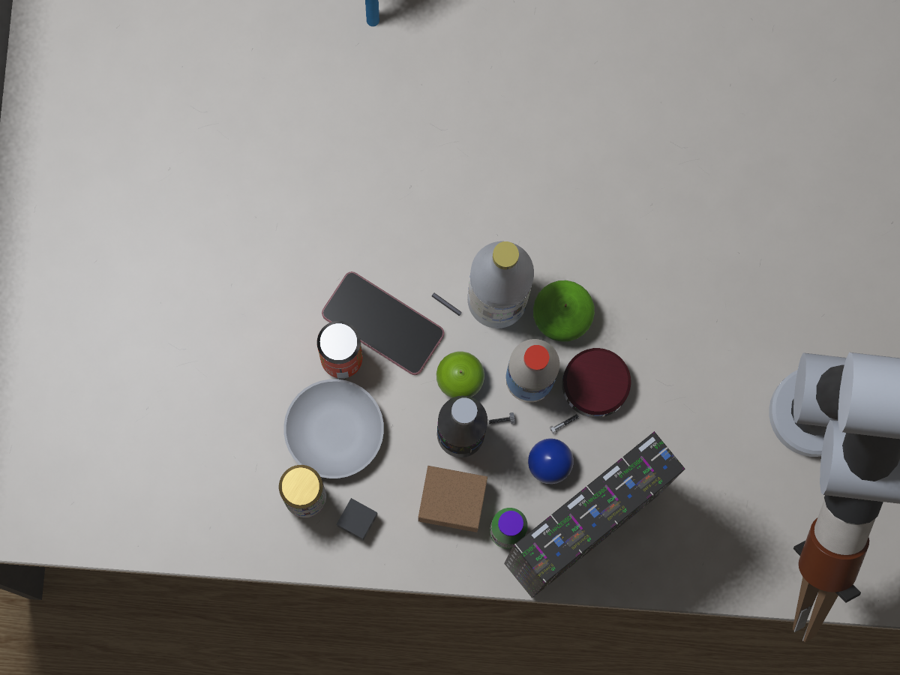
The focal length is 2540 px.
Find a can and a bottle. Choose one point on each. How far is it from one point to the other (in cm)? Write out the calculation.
Can: at (596, 382), depth ~ 317.3 cm
Bottle: at (499, 284), depth ~ 300.0 cm
Gap across the image ~ 17.2 cm
Depth gap = 317.3 - 300.0 = 17.3 cm
Straight-line distance = sqrt(gap across the image**2 + depth gap**2) = sqrt(17.2**2 + 17.3**2) = 24.4 cm
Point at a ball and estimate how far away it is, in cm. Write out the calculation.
Pixel: (550, 460)
Edges: (528, 461), (573, 461)
Apparent span = 573 - 528 = 45 px
Real span ~ 5.6 cm
Depth = focal length * real span / apparent span = 2540 * 5.6 / 45 = 316.1 cm
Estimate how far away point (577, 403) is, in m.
3.169
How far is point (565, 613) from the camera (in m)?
3.918
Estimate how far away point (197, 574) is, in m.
3.163
